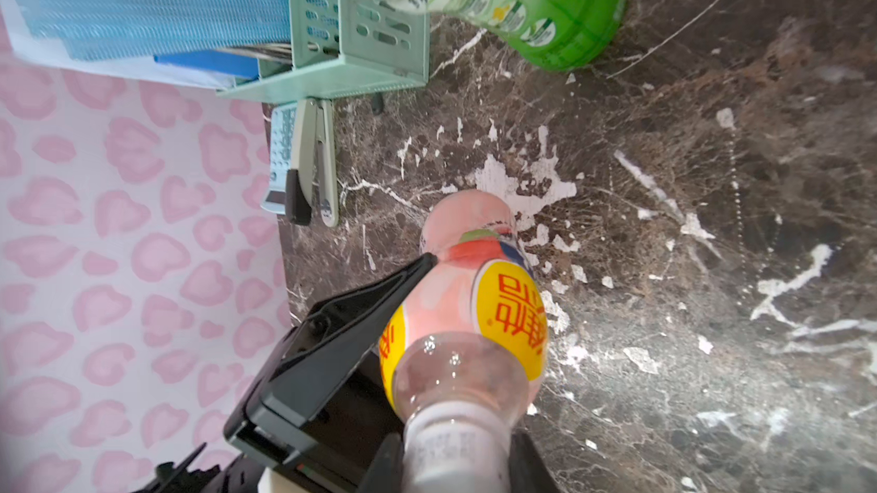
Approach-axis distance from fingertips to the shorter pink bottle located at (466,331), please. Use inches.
Still 1.2 in.
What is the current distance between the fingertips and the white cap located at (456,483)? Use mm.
roughly 12 mm
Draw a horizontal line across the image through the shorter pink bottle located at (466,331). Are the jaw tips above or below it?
In the image, the jaw tips are below the shorter pink bottle located at (466,331).
